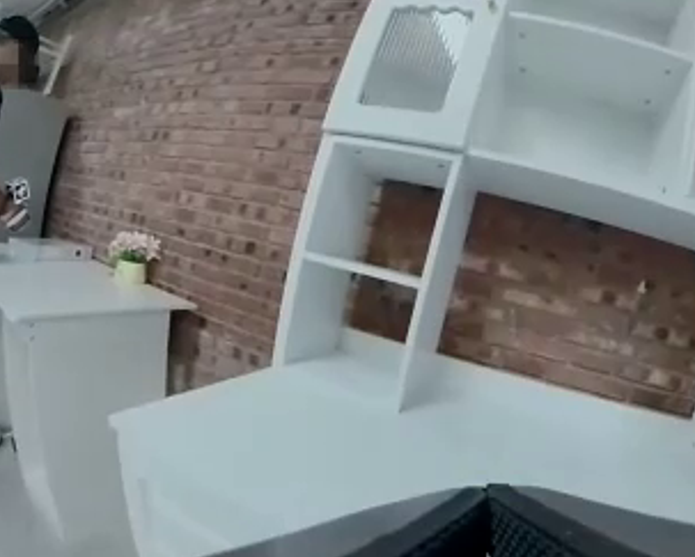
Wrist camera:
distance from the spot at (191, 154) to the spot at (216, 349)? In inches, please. 27.9 in
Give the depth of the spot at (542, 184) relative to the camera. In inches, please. 22.5 in
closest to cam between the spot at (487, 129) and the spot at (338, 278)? the spot at (487, 129)
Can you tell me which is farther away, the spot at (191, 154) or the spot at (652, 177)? the spot at (191, 154)
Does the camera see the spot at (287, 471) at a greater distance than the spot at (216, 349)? nope
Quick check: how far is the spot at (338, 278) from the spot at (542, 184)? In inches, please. 20.0 in
